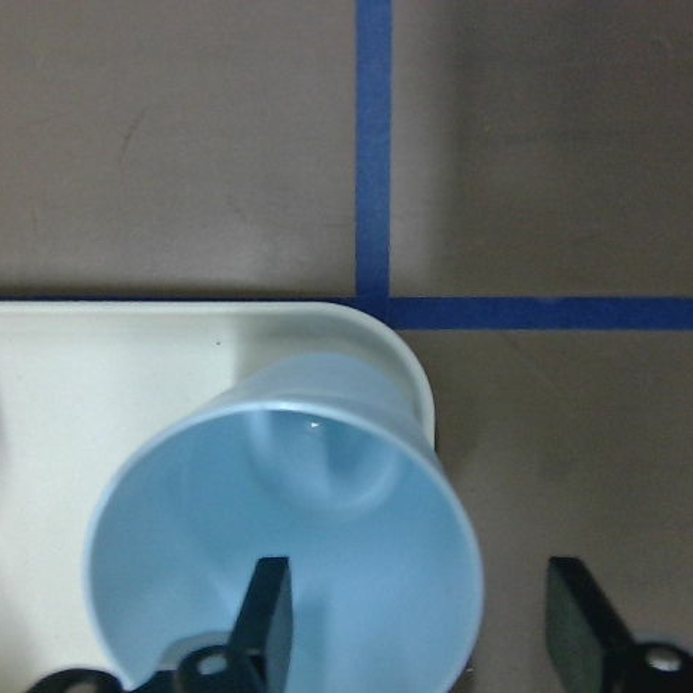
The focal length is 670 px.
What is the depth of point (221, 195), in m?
0.195
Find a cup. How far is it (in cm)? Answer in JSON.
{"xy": [309, 465], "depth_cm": 21.1}
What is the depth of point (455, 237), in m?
0.196
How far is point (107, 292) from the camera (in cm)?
20.2
